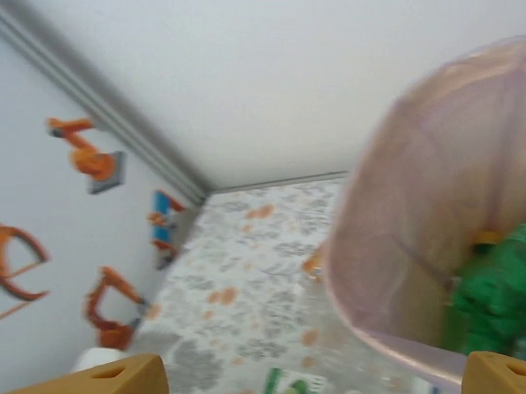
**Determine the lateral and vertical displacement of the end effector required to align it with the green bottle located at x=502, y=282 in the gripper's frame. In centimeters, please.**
15.1 cm to the right, 9.9 cm down.

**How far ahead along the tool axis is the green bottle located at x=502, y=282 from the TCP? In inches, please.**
7.4 in.

